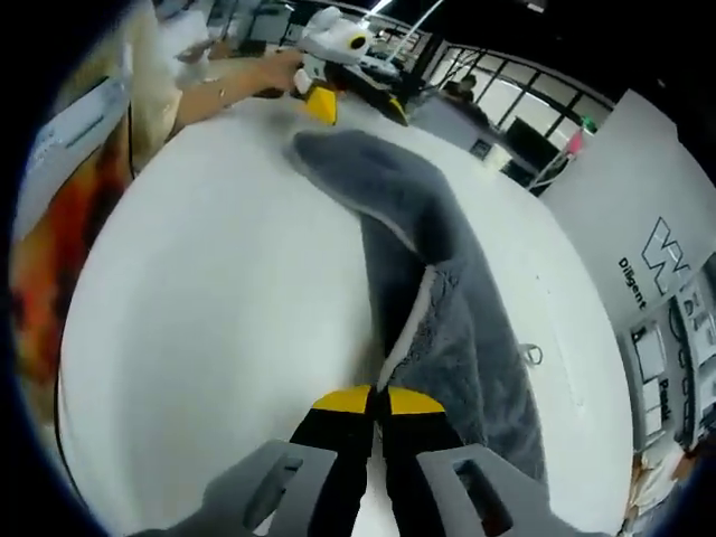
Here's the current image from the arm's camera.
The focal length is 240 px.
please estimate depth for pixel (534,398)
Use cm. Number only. 18.8
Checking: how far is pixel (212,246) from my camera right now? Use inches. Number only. 6.1
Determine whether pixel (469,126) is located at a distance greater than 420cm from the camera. no
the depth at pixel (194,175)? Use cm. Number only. 18.2
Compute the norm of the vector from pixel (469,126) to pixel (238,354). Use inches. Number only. 94.2
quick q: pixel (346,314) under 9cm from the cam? no
